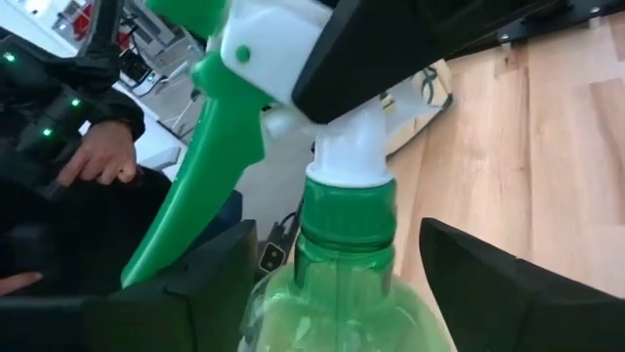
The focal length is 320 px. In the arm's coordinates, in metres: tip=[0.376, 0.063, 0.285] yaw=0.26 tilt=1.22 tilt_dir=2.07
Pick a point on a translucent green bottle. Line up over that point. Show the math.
Translucent green bottle: pixel (333, 304)
Spot straight below the gripper: (340, 231)
Error right in the picture: about -0.004 m
Error up in the picture: about -0.025 m
Picture right, in the arm's axes = (cos(yaw), sin(yaw)) = (cos(0.26), sin(0.26)) = (0.966, 0.257)
Picture up, in the arm's axes = (-sin(yaw), cos(yaw)) = (-0.257, 0.966)
Move = error right * picture right + error up * picture up = -0.004 * (0.966, 0.257) + (-0.025) * (-0.257, 0.966) = (0.003, -0.025) m
New position = tip + move = (0.376, 0.063) + (0.003, -0.025) = (0.379, 0.038) m
Length of the move = sqrt(0.003^2 + (-0.025)^2) = 0.025 m
Lined up before the move (within 0.02 m)? 0.025 >= 0.02, so no
